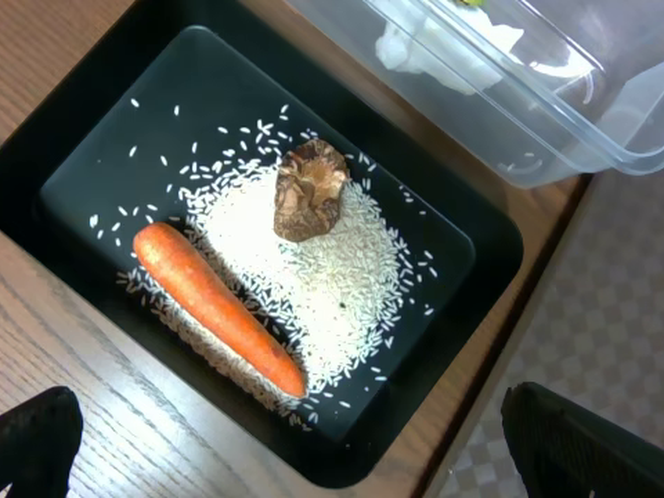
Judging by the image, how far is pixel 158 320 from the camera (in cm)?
27.1

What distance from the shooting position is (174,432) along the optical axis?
269mm

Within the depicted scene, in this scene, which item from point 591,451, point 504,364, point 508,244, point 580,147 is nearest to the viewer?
point 591,451

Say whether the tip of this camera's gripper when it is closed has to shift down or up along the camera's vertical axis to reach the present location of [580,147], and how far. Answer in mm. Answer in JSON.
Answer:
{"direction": "up", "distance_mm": 84}

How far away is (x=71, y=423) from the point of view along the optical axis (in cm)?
8.8

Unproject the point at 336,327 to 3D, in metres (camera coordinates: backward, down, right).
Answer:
(-0.285, 0.049, 0.002)

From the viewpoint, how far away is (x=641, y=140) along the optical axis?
233 millimetres

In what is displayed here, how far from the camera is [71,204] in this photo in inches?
10.61

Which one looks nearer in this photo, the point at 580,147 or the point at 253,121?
the point at 580,147

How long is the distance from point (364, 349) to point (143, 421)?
0.144 meters

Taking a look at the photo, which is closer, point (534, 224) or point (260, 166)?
point (260, 166)

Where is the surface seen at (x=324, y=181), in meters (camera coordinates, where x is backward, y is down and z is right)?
(-0.273, -0.041, -0.005)

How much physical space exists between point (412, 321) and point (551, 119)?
0.455ft

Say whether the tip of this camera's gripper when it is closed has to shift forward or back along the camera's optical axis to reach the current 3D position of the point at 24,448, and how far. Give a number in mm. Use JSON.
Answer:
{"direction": "back", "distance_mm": 23}

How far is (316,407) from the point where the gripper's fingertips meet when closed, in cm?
19.7

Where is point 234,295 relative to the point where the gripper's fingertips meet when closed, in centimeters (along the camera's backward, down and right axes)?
(-17.2, -0.6, -5.0)

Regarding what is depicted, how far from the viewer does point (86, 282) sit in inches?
10.21

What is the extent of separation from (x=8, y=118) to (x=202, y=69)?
12.8 centimetres

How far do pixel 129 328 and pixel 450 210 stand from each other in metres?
0.209

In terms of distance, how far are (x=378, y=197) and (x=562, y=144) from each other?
10.7 cm

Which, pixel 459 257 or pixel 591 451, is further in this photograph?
pixel 459 257

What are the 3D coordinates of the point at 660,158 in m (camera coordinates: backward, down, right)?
(-0.219, -0.042, 0.150)

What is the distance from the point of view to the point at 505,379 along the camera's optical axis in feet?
0.978

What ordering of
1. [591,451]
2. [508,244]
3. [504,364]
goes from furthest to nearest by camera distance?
[504,364]
[508,244]
[591,451]

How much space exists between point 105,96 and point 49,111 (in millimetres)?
38

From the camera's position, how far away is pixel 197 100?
0.940 ft

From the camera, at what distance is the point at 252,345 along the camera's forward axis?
258 millimetres
